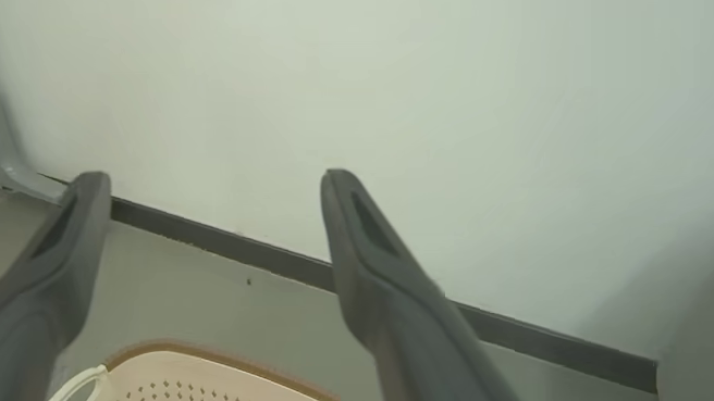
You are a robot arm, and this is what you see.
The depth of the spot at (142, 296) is 73.7 centimetres.
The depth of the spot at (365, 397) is 65.1 centimetres.
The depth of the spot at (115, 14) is 66.4 centimetres.
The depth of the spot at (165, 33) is 65.5 centimetres.
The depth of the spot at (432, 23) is 56.4 centimetres.
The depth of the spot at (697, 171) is 57.0 centimetres.
